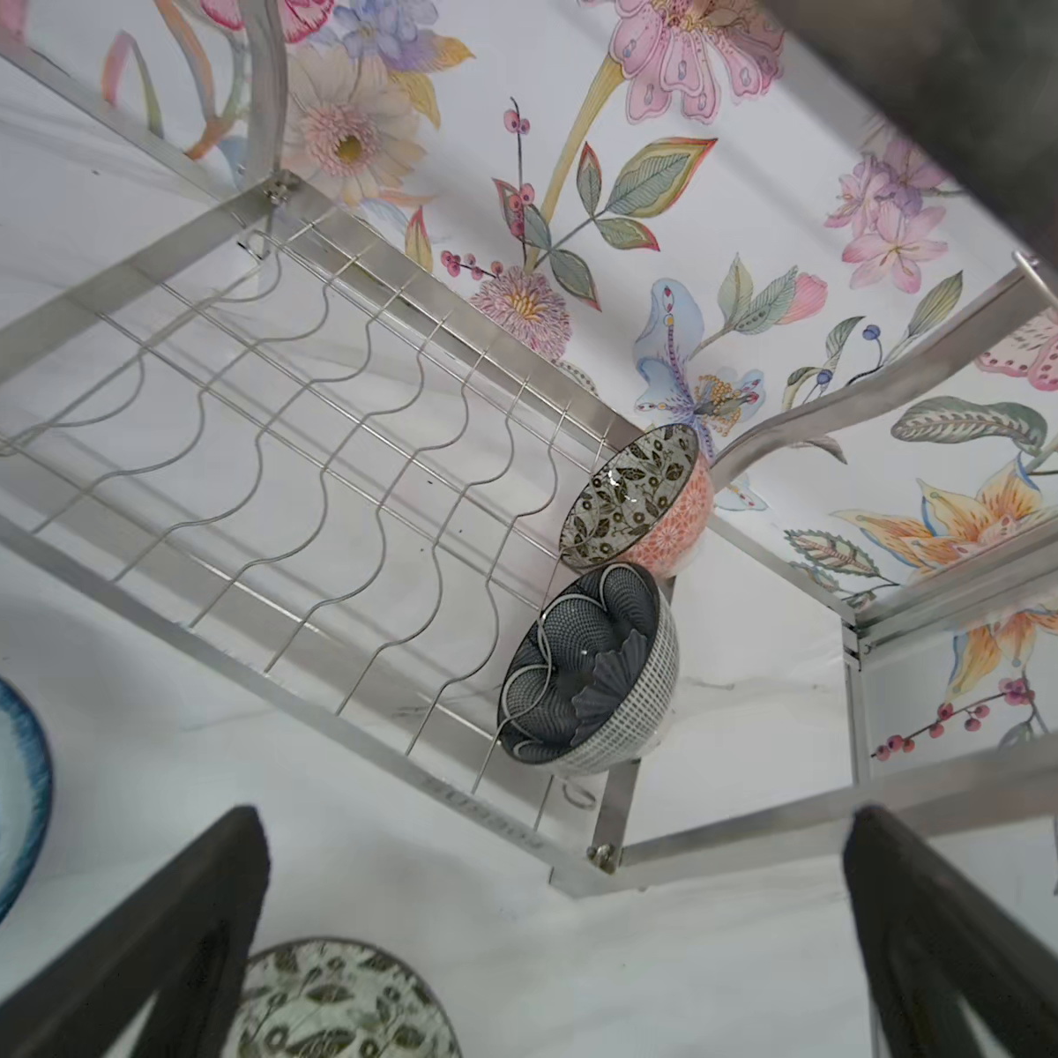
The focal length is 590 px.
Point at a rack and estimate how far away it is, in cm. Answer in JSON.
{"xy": [259, 402], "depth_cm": 38.4}
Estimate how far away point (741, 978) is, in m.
0.357
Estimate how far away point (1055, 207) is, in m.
0.075
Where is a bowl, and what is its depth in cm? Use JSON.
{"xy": [594, 666], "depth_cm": 35.7}
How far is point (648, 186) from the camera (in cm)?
43.3
